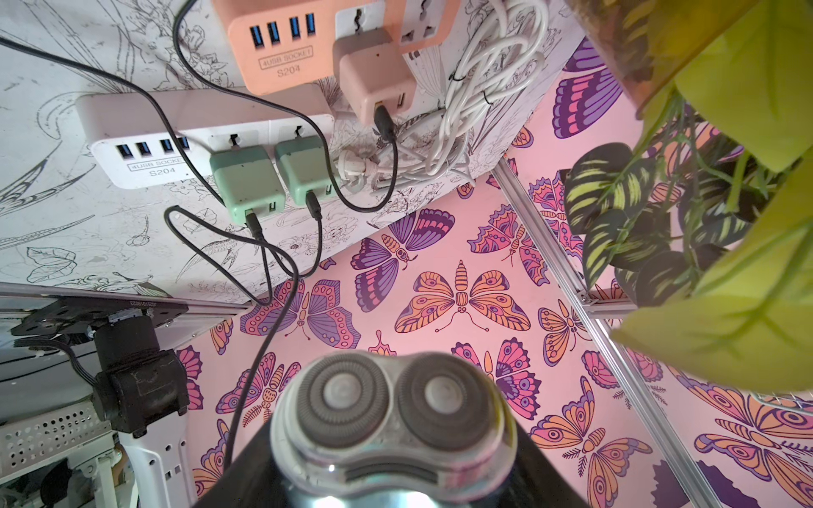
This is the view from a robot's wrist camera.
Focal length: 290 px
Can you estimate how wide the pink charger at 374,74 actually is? 4.5 cm or so.
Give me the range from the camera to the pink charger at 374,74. Close to 17.8 cm.
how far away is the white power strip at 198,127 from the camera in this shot The depth is 18.9 cm.
